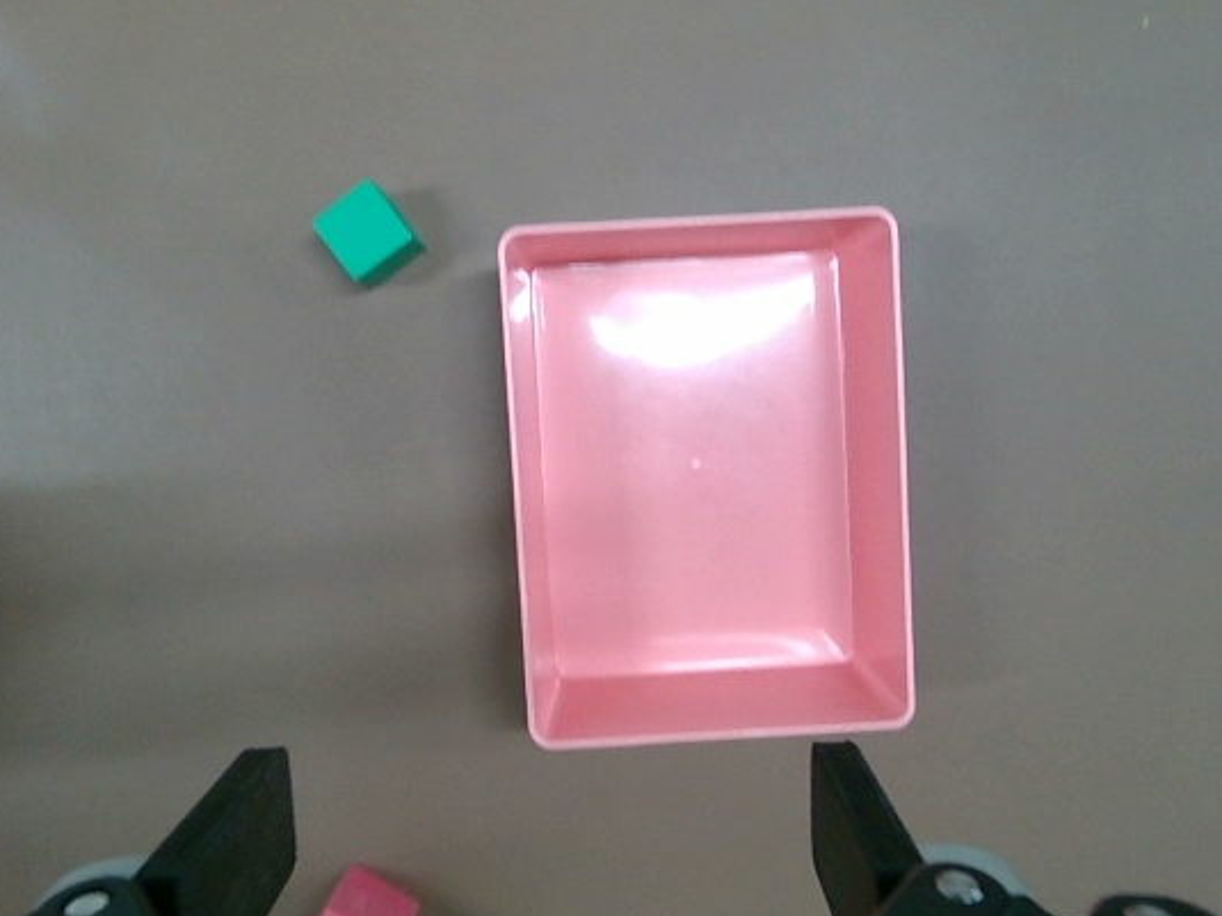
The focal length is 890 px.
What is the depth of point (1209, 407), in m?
0.633
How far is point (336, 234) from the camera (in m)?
0.578
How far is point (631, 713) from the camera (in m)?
0.586
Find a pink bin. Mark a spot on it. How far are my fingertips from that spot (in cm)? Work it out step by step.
Where the fingertips would meet: pixel (552, 757), depth ~ 16.4 cm
Pink bin: pixel (709, 384), depth ~ 63.3 cm
Ahead = object depth - fingertip depth = 63.3 - 16.4 = 46.9 cm
Right of the fingertips ~ 8.1 cm
Down from the fingertips ~ -9.6 cm
Straight-line distance = sqrt(ahead**2 + right**2 + down**2) = sqrt(46.9**2 + 8.1**2 + (-9.6)**2) = 48.6 cm
